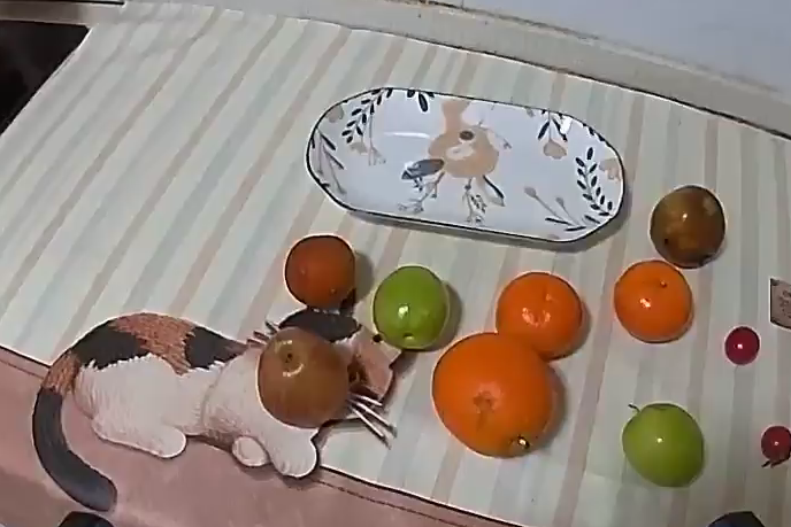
<question>Which object, the floral oval plate at x=417, y=155 or the green apple at x=661, y=441, has the smaller real-world dimensions?</question>
<answer>green apple</answer>
<question>For the green apple at x=661, y=441, the stationary target, which direction must the big orange at x=494, y=389 be moved horizontally in the image?</question>
<answer>right</answer>
<question>Would you say the big orange at x=494, y=389 is narrower than 4.1 cm?</question>
<answer>No.</answer>
<question>Please say whether the brown apple at x=686, y=223 appears left or right of the big orange at x=494, y=389 in the photo.</question>
<answer>right</answer>
<question>If the green apple at x=661, y=441 were slid to the brown apple at x=686, y=223, which way would it move in the image, down or up?</question>
<answer>up</answer>
<question>Consider the brown apple at x=686, y=223. Is the floral oval plate at x=417, y=155 to its right or its left in the image?</question>
<answer>left</answer>
<question>Vertical direction only, in the image: which way is the big orange at x=494, y=389 from the brown apple at x=686, y=223, up or down?</question>
<answer>down</answer>
